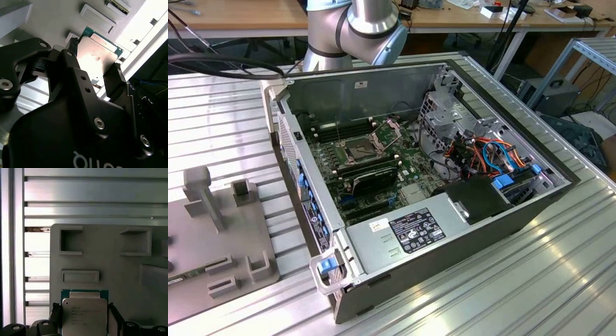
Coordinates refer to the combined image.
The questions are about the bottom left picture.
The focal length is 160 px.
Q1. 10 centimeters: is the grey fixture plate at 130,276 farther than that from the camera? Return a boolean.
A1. true

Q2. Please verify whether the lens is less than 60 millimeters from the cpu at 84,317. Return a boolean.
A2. false

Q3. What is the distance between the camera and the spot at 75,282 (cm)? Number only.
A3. 25.0

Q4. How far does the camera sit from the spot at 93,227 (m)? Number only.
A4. 0.257

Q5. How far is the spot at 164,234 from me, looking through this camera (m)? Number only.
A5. 0.265

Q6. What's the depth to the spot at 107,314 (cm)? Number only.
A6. 15.1

